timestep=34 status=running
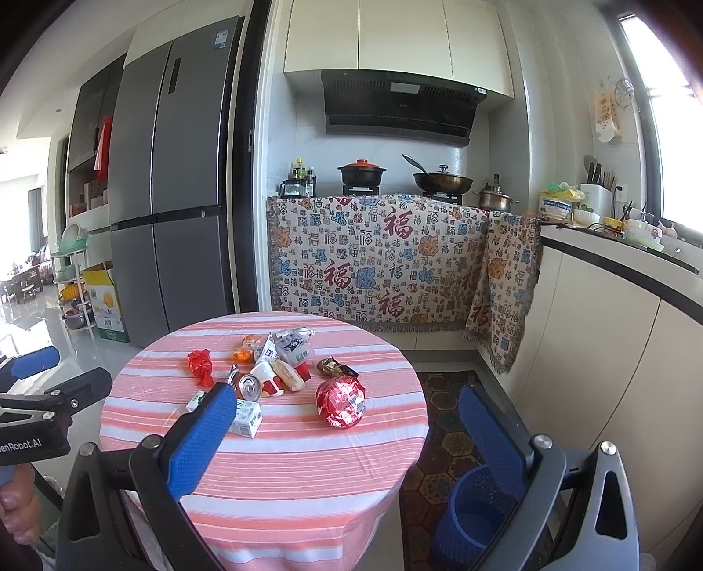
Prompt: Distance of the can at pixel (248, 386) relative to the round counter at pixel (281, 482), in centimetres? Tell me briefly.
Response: approx 18.0 cm

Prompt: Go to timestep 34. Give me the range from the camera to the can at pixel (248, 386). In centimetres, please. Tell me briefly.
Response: I'd estimate 41.9 cm.

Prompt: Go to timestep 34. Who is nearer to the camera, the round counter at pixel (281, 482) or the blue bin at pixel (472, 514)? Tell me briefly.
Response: The round counter is the nearer one.

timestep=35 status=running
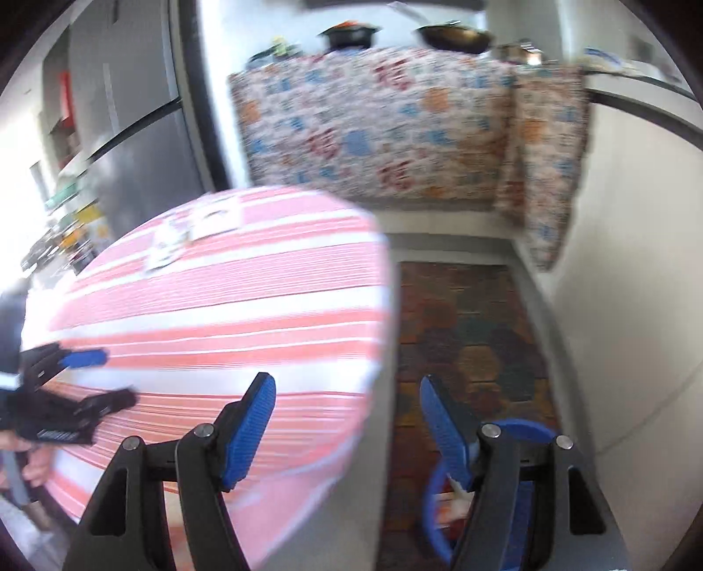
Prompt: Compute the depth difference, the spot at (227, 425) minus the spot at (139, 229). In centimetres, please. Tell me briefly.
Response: Depth difference is -35.8 cm.

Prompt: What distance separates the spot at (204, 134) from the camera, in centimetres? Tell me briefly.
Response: Its depth is about 71.7 cm.

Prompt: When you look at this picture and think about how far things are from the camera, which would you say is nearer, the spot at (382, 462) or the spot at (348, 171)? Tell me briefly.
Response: Closer: the spot at (382, 462)

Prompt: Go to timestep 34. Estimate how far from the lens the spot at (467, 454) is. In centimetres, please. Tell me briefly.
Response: I'd estimate 78.1 cm.

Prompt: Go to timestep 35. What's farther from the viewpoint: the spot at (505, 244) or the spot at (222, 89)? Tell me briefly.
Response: The spot at (505, 244) is the more distant one.

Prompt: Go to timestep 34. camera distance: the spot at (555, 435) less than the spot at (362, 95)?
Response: Yes

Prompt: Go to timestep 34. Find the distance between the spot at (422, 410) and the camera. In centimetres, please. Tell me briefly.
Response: Roughly 43.3 cm.

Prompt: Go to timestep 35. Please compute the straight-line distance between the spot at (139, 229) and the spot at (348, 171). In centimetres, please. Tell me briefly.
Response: My estimate is 66.8 cm.

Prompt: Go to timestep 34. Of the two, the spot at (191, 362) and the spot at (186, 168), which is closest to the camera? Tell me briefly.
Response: The spot at (191, 362) is closest.

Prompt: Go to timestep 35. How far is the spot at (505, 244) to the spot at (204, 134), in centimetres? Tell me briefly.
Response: 122.4 cm

